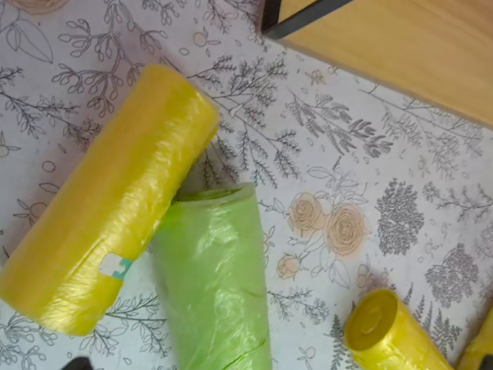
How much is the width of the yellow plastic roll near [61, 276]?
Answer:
5.0 cm.
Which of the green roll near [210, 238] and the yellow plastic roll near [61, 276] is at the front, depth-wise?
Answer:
The yellow plastic roll.
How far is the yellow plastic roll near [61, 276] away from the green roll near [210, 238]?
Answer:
7.1 cm.
